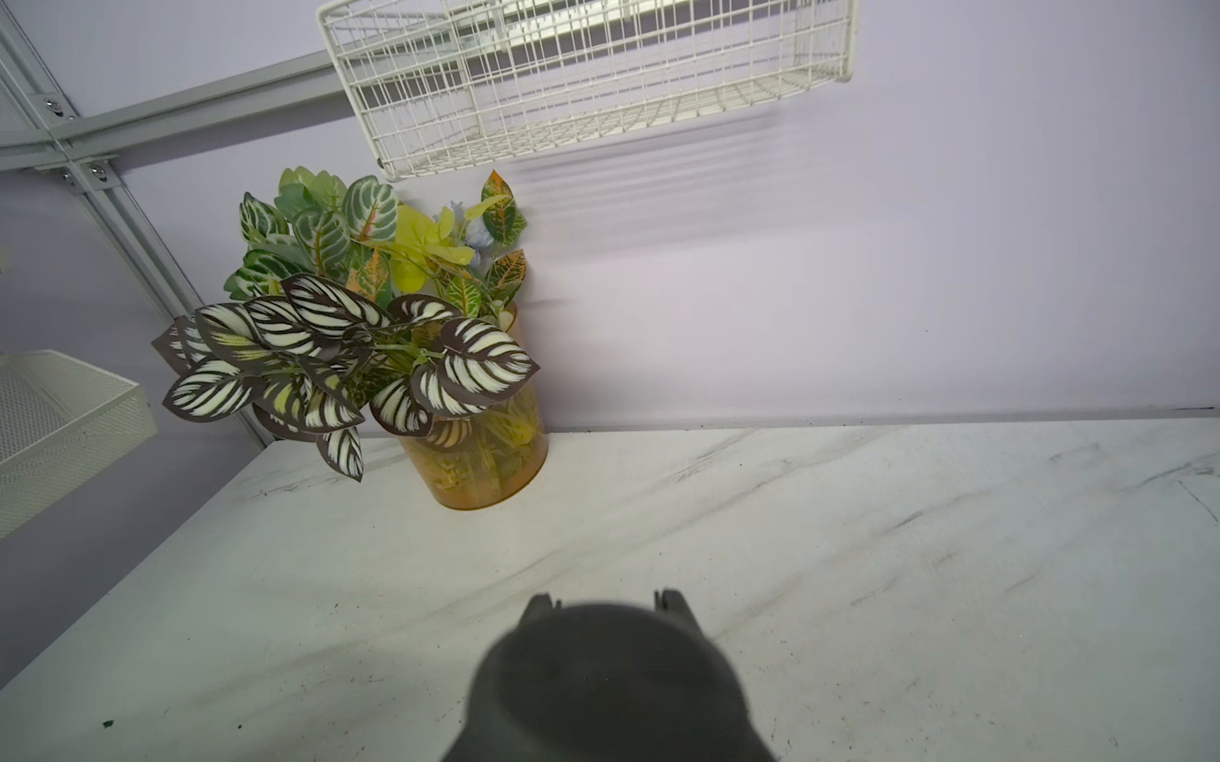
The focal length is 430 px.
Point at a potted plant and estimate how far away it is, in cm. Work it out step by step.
Pixel: (332, 337)
Opposite edges: (164, 333), (518, 341)
Size in pixels = sqrt((518 - 164)^2 + (341 - 333)^2) = 354 px
Actual size: about 23.7 cm
Depth = focal length * actual size / size in pixels = 430 * 23.7 / 354 = 28.8 cm
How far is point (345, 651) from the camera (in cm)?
35.9
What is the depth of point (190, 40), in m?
0.413
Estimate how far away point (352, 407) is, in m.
0.258
